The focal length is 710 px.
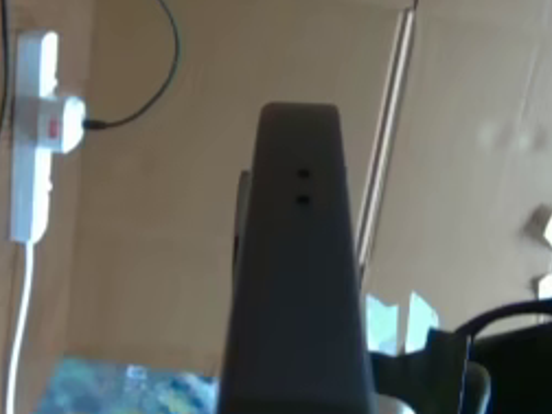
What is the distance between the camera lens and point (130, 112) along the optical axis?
103.5 cm

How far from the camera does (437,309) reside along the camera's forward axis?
3.718 feet

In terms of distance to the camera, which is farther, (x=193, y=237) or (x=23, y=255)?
(x=193, y=237)

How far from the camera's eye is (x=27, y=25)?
2.183 ft

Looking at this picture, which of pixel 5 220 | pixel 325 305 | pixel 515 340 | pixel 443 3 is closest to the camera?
pixel 325 305

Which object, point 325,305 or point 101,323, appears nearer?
point 325,305

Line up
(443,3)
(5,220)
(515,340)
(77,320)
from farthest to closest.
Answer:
(77,320), (443,3), (5,220), (515,340)

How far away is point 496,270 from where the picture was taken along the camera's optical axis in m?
1.124

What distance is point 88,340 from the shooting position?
1113mm

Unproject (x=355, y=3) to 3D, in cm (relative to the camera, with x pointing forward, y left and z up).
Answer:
(101.7, -11.2, 28.8)

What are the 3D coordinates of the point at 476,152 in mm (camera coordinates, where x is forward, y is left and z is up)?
(1076, -296, 81)

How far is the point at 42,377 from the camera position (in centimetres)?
96.1

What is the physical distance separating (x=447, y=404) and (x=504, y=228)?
2.982 feet

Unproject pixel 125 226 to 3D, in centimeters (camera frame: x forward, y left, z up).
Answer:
(107.5, 22.9, -3.0)

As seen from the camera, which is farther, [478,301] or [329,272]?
[478,301]

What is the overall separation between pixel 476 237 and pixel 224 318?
40.9 centimetres

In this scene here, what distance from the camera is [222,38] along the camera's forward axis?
1019mm

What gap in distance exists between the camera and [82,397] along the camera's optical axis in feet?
3.709

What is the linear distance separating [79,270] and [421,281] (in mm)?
529

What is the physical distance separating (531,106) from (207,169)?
19.15 inches

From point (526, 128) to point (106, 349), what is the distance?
0.728 m

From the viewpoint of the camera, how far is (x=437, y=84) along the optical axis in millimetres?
1049

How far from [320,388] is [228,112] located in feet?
3.225
